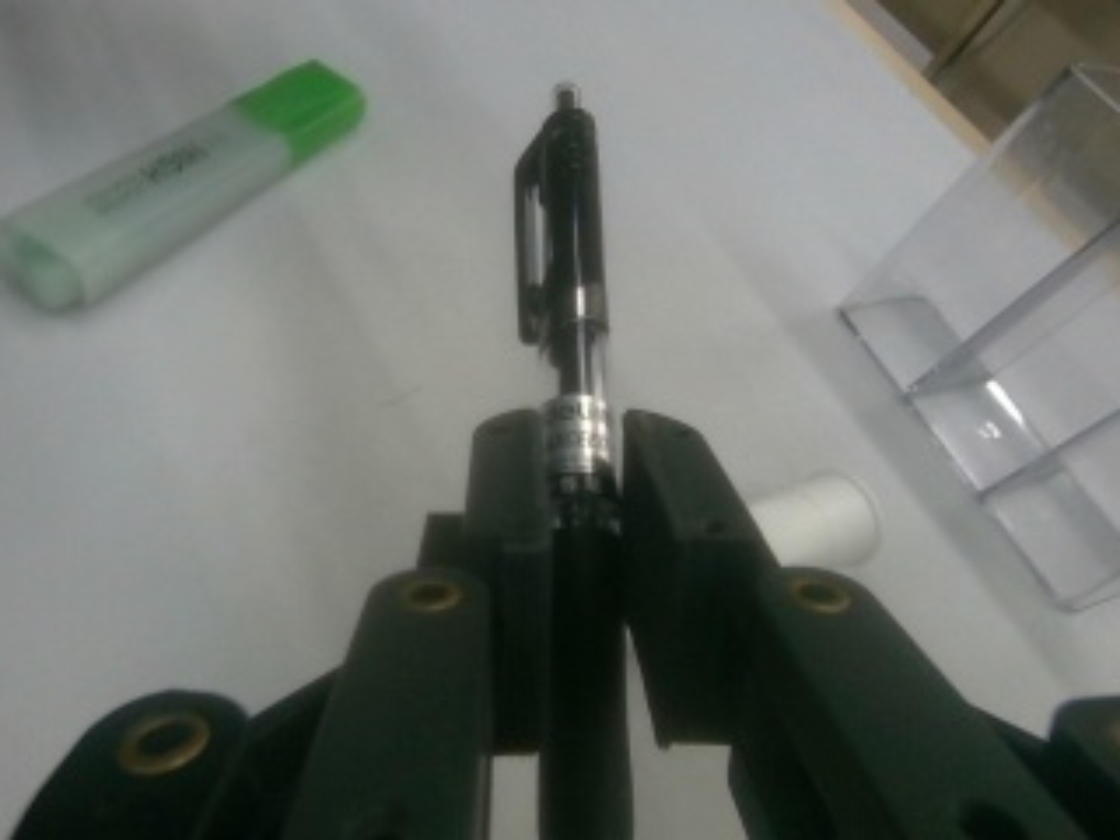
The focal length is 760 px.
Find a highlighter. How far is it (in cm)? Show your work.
Position in the image: (176, 173)
Opposite edges: (156, 141), (202, 232)
Size in the image = √((202 - 156)² + (232 - 141)²) = 102 px
Real size ≈ 2.5 cm
Depth = focal length · real size / size in the image = 760 · 2.5 / 102 = 18.6 cm
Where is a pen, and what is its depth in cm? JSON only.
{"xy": [561, 225], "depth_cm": 11.4}
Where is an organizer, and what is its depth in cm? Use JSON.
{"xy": [1065, 351], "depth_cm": 21.8}
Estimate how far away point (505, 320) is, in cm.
22.2
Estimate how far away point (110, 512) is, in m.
0.153
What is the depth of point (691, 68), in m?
0.354
